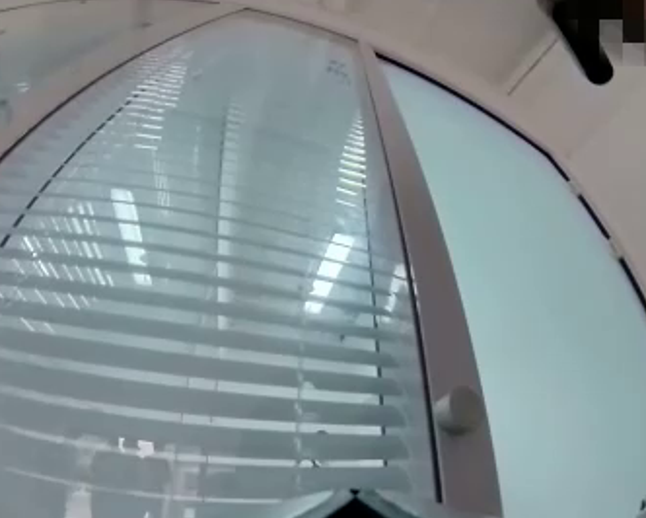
Query: How far off is the point at (596, 417) from the point at (172, 439)?
[A] 285.5 centimeters
[B] 159.0 centimeters
[C] 88.6 centimeters
[D] 49.4 centimeters
Result: [D] 49.4 centimeters
Query: How far does the small round knob located at (458, 415) lie from the point of view of this shot?
[A] 25.7 centimeters
[B] 15.4 centimeters
Result: [B] 15.4 centimeters
Query: Which one is closer to the lens, the point at (358, 224) or the point at (563, 261), in this image?
[A] the point at (358, 224)
[B] the point at (563, 261)
Result: [A] the point at (358, 224)
Query: I need to know which of the point at (596, 417) and the point at (113, 415) is farther from the camera.
[A] the point at (596, 417)
[B] the point at (113, 415)
Result: [A] the point at (596, 417)
